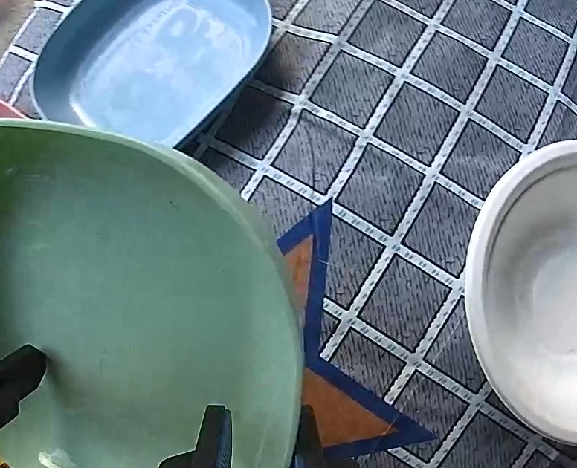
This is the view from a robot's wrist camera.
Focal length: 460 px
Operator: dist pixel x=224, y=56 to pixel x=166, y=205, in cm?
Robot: about 20.0 cm
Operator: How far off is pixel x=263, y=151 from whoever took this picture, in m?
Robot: about 0.262 m
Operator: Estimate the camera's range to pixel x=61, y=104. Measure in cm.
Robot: about 30.1 cm
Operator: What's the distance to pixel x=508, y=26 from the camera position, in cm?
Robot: about 24.7 cm
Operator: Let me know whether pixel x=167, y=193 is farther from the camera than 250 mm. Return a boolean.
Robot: false
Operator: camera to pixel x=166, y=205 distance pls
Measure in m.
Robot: about 0.114 m
